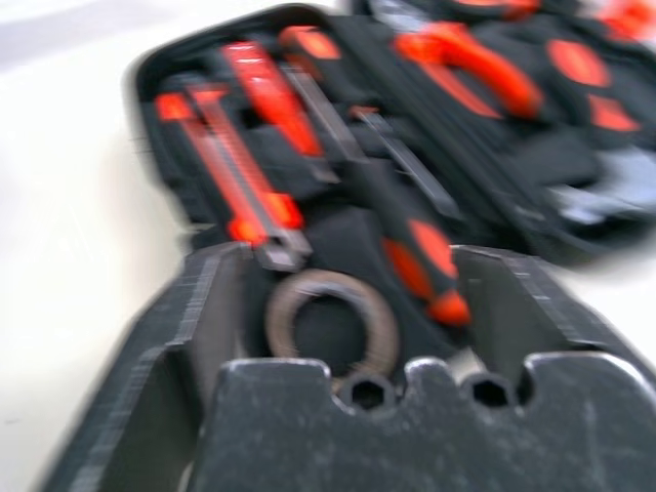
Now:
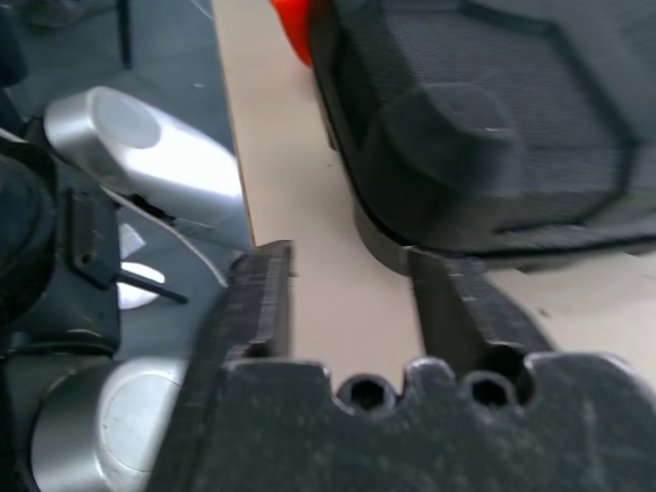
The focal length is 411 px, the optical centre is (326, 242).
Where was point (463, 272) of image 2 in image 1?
on the gripper
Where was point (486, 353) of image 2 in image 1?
on the gripper
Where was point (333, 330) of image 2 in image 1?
out of view
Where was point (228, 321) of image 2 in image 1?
on the gripper
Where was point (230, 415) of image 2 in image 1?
on the gripper
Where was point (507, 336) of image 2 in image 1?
on the gripper
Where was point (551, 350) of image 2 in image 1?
on the gripper
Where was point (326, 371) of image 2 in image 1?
on the gripper
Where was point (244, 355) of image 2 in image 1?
on the gripper
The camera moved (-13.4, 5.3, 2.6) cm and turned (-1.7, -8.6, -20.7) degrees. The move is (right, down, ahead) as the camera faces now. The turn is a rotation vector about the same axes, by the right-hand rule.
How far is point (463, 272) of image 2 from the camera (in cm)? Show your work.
Same point in image 1: it moves with the camera, so can't triangulate
Depth ≈ 9.7 cm
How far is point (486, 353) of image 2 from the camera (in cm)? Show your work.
Same point in image 1: it moves with the camera, so can't triangulate
Depth ≈ 7.2 cm
